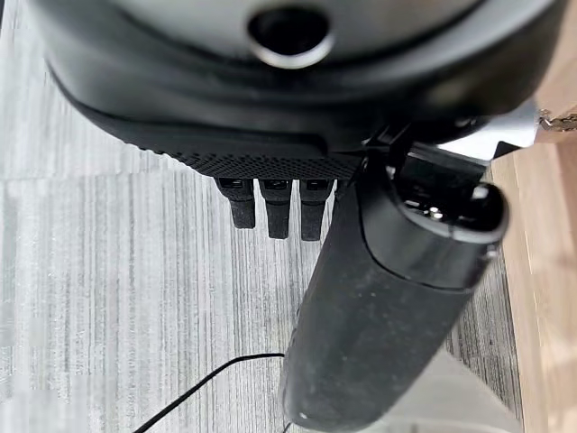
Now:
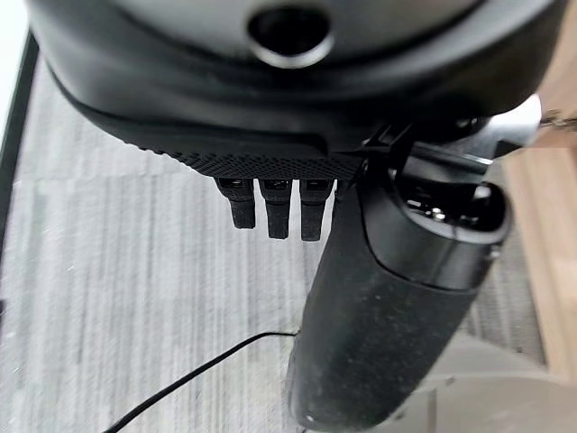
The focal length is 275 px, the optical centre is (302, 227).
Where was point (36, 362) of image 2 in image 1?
[23, 370]
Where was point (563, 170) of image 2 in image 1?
[548, 166]
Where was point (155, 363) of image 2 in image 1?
[143, 368]
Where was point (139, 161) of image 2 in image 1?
[113, 158]
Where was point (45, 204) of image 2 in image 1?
[16, 207]
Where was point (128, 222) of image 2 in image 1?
[106, 225]
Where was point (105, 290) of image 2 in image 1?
[86, 297]
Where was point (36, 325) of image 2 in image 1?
[19, 333]
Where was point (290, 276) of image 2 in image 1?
[276, 278]
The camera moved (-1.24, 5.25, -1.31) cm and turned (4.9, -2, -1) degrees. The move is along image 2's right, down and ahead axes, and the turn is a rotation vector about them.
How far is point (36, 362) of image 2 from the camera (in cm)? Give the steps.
Same point in image 1: (23, 370)
Lens distortion: small
Corrected for the turn = (23, 370) rotated by (-4.9, 2, 1) degrees = (26, 391)
Shift in y = 391 - 362 = 29 px
Pixels from centre = 391 - 227 = 164 px
Depth = (focal length × move down - pixels from centre × move ahead) / shift = (275 × 5.25 - 164 × (-1.31)) / 29 = (1443.75 - (-214.84)) / 29 = 1658.59 / 29 = 57.2 cm
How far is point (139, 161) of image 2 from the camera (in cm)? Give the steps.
Same point in image 1: (113, 158)
Lens distortion: small
Corrected for the turn = (113, 158) rotated by (-4.9, 2, 1) degrees = (131, 181)
Shift in y = 181 - 161 = 20 px
Pixels from centre = 181 - 227 = -46 px
Depth = (focal length × move down - pixels from centre × move ahead) / shift = (275 × 5.25 - (-46) × (-1.31)) / 20 = (1443.75 - 60.26) / 20 = 1383.49 / 20 = 69.2 cm
